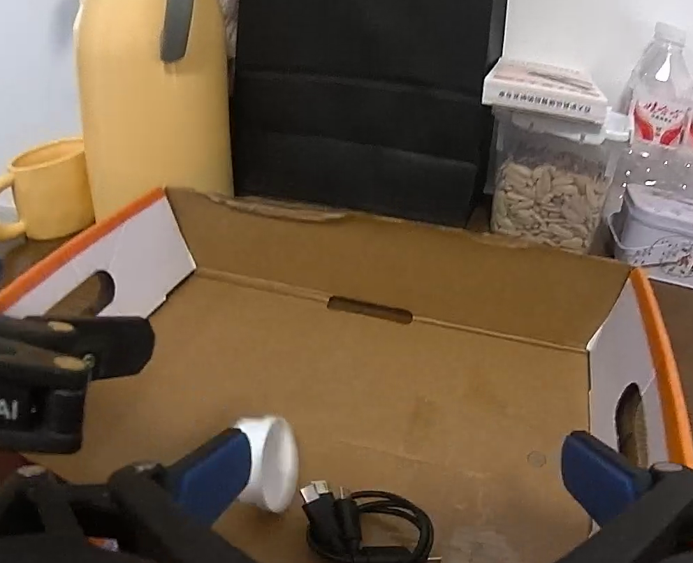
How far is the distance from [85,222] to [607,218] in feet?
1.67

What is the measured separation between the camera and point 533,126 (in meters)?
0.39

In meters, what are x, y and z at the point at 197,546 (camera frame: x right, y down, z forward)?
(-0.022, 0.037, 0.065)

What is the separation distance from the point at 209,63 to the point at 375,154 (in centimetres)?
17.5

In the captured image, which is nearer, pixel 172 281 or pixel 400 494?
pixel 400 494

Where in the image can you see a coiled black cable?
(369, 529)

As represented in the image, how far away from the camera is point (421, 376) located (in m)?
0.30

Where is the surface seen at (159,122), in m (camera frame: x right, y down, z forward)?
(-0.154, -0.130, 0.392)

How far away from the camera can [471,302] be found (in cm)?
32.3

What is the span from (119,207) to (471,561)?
390 mm

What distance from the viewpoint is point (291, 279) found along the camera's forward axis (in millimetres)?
364

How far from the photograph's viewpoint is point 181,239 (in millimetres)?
376

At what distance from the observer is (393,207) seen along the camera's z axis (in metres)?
0.49

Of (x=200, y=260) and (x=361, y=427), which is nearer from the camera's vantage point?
(x=361, y=427)

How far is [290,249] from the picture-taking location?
35.1 centimetres

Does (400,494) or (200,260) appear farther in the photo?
(200,260)

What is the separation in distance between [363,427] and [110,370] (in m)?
0.15

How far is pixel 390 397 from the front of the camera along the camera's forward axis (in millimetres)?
283
